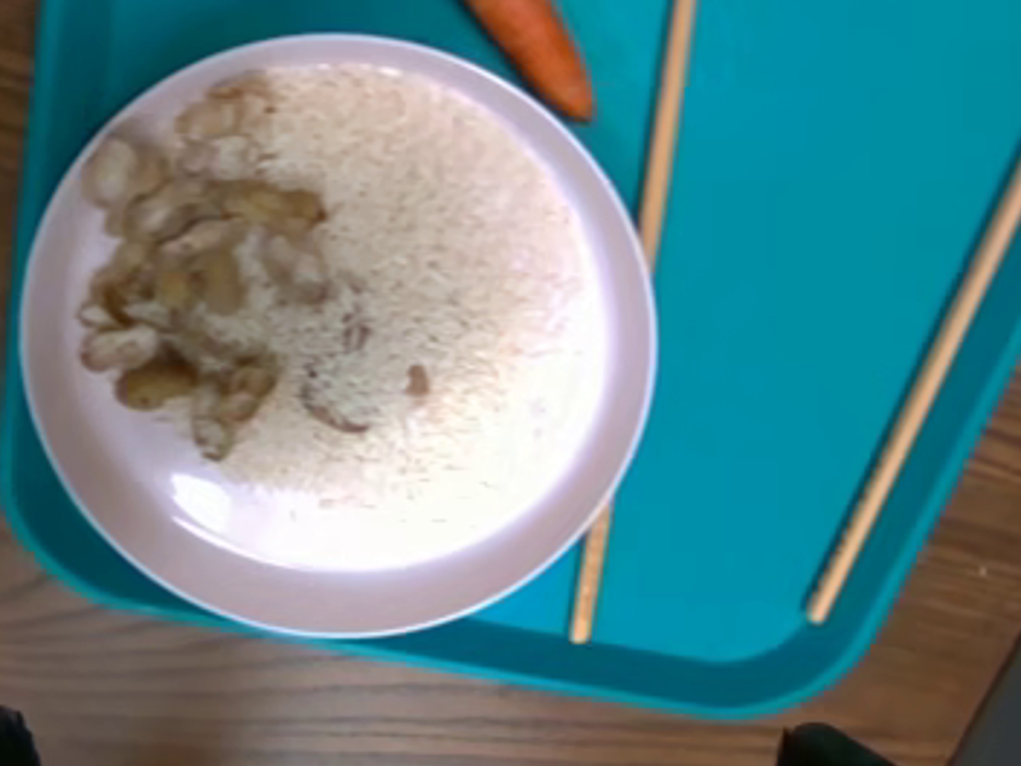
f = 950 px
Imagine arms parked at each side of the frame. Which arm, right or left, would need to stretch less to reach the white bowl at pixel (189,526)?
left
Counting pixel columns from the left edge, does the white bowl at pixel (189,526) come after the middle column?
no
